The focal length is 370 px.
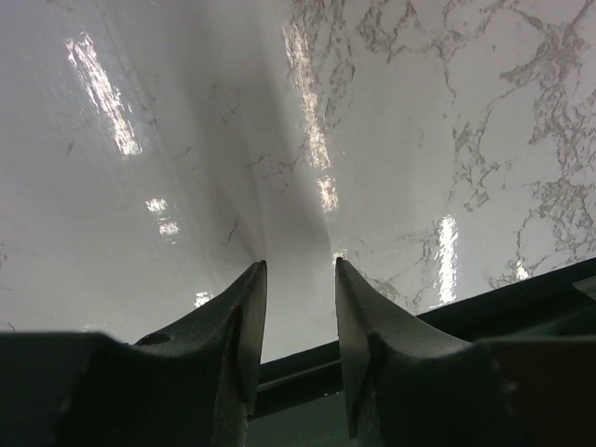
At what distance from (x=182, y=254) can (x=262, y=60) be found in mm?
78

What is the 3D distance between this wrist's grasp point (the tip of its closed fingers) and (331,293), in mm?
30

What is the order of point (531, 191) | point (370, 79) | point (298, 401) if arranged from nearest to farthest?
point (370, 79) → point (531, 191) → point (298, 401)

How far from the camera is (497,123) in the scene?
0.146 meters

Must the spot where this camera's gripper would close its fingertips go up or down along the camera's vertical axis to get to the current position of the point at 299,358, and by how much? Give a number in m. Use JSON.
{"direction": "down", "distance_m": 0.052}

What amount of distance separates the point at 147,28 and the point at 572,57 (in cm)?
15.3

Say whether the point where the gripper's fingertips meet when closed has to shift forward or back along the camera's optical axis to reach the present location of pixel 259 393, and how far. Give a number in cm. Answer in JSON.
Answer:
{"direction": "forward", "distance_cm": 5.5}

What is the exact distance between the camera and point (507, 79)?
138 mm

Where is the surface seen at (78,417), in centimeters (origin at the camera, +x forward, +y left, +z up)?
(3.2, 2.0, -1.7)

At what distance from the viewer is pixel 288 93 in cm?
12.3

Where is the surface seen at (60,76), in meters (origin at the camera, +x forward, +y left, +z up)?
(0.107, 0.072, 0.044)

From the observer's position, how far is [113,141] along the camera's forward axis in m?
0.118

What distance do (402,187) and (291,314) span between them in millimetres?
77

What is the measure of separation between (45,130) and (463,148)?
0.150 meters

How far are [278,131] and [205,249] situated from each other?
0.180 ft

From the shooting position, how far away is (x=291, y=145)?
132 millimetres

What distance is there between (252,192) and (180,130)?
0.034 metres

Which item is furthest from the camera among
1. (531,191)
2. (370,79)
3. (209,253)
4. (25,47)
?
(531,191)

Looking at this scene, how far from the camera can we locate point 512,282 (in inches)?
7.72

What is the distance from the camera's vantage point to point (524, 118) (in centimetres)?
14.8

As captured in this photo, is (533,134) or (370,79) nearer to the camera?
(370,79)

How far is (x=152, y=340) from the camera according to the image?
7.2 cm

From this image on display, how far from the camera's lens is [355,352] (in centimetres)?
9.1

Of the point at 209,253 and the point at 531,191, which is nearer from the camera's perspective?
the point at 209,253

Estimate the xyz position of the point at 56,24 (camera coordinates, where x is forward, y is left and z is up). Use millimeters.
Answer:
(101, 69, 56)

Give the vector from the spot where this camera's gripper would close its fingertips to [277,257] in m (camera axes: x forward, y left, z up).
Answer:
(0.005, 0.009, 0.005)

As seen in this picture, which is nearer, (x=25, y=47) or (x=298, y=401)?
(x=25, y=47)
